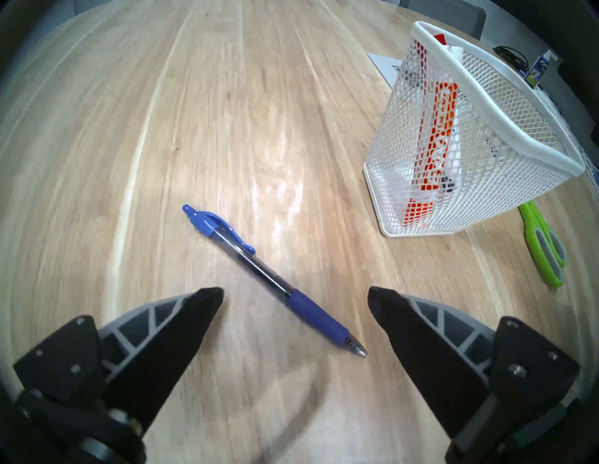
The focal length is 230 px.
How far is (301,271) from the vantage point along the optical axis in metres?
0.144

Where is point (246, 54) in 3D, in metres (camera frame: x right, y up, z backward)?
(-0.062, 0.212, -0.249)

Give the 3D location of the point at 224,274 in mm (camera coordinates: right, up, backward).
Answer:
(-44, -27, -134)

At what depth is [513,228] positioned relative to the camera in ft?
0.653

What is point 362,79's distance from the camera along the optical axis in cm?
26.4

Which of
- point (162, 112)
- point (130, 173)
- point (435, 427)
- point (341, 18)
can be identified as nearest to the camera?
point (435, 427)

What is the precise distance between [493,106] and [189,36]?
363 mm

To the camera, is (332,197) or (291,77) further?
(291,77)

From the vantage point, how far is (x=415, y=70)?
0.343 feet

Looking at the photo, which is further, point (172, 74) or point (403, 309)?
point (172, 74)

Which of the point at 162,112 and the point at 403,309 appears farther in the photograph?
the point at 162,112

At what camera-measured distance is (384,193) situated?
0.532ft

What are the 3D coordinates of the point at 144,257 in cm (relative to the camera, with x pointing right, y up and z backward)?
(-9.4, -1.6, -13.0)

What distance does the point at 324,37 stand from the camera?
1.011 ft

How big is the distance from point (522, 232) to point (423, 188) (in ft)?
0.596

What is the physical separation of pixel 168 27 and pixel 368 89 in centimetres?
30.6

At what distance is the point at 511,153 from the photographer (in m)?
0.070

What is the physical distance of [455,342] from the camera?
0.205 feet

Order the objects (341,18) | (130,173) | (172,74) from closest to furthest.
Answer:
(130,173) < (172,74) < (341,18)

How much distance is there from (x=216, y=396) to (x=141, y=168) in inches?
6.27

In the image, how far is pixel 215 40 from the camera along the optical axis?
0.844 ft

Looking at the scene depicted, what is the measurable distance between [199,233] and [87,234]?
0.076 metres

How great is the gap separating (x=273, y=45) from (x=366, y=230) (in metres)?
0.276
